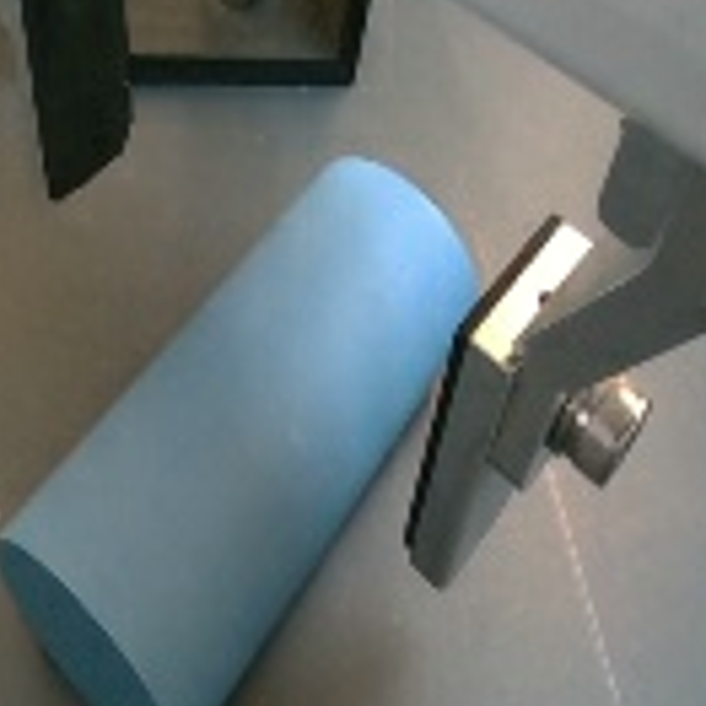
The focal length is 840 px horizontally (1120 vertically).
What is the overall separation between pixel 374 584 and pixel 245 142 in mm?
101

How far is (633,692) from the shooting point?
0.169 metres

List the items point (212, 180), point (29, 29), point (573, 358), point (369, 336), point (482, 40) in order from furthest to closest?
point (482, 40) > point (212, 180) > point (369, 336) > point (29, 29) > point (573, 358)

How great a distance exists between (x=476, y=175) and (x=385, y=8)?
0.058 m

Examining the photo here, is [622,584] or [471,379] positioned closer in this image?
[471,379]

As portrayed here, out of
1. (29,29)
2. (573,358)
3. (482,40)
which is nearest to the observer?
(573,358)

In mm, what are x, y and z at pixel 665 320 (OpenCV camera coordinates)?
(31, -2, 91)

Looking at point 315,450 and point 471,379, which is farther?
point 315,450

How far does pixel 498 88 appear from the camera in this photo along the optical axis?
0.261 metres

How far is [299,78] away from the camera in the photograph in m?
0.241

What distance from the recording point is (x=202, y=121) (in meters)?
0.227

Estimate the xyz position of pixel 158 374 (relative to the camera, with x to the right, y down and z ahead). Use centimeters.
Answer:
(-3.5, 0.3, 15.0)

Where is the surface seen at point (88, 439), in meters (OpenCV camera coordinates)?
(-0.046, 0.011, 0.142)

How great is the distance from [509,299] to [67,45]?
86mm

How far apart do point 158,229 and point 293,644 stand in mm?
87

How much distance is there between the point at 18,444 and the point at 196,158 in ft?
0.261

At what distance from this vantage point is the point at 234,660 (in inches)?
5.29

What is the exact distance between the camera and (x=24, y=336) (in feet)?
0.587

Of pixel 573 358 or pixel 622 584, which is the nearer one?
pixel 573 358

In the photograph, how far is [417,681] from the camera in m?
0.159

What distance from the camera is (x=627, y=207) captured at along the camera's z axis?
3.84 inches

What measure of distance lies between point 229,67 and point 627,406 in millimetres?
152

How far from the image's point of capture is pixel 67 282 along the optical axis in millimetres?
189
